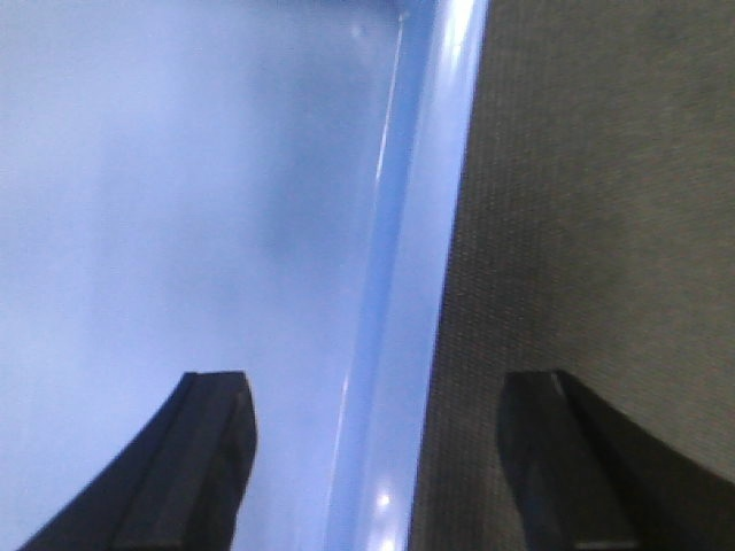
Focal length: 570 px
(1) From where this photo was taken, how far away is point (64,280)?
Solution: ~186 mm
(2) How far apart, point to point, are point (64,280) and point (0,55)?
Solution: ~77 mm
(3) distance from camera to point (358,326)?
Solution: ~178 mm
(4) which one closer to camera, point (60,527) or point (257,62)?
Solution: Point (60,527)
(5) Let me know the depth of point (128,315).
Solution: ~184 mm
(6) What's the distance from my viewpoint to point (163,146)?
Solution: ~184 mm
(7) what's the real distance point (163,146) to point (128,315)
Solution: ~56 mm
